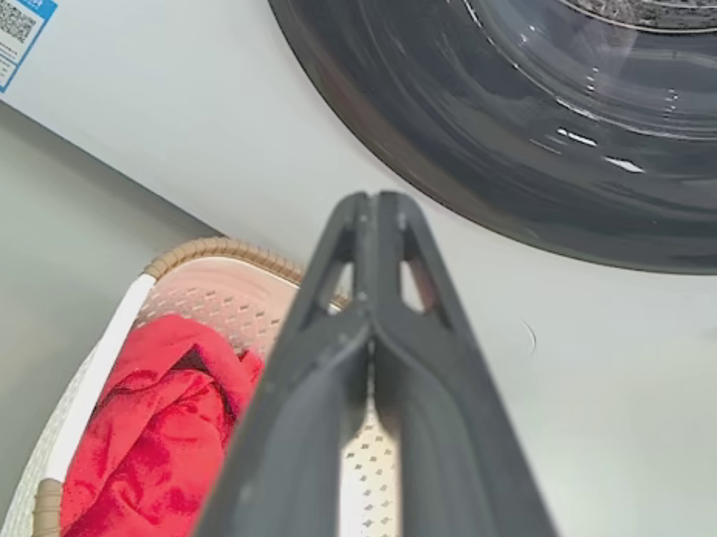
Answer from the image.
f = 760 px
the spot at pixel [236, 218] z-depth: 588 millimetres
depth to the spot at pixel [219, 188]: 565 millimetres
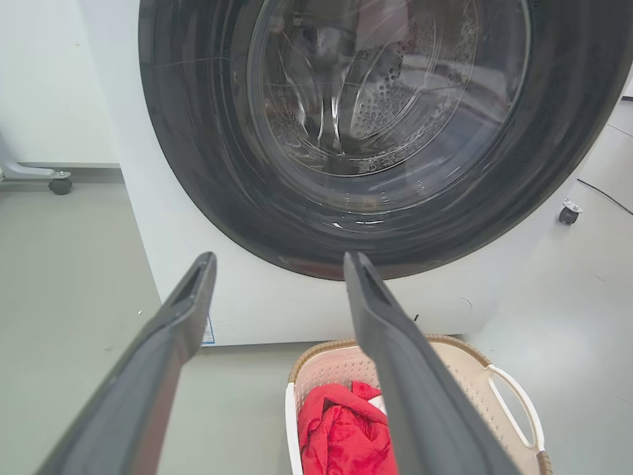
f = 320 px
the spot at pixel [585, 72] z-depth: 351 millimetres
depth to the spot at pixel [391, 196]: 441 millimetres
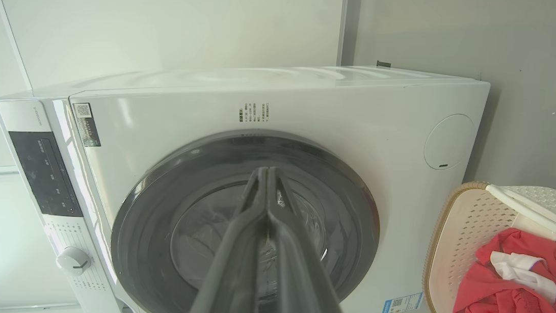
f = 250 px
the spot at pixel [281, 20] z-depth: 890 millimetres
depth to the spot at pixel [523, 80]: 409 millimetres
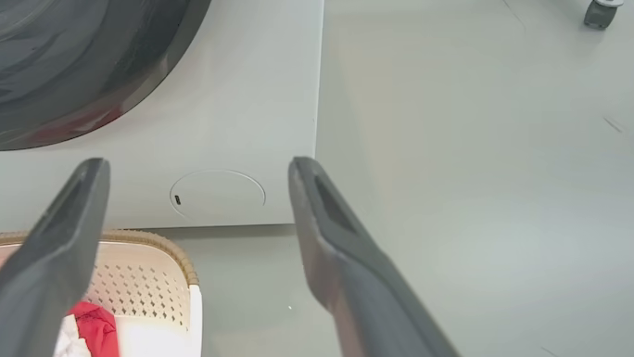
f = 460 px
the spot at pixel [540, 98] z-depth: 800 millimetres
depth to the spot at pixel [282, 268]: 567 millimetres
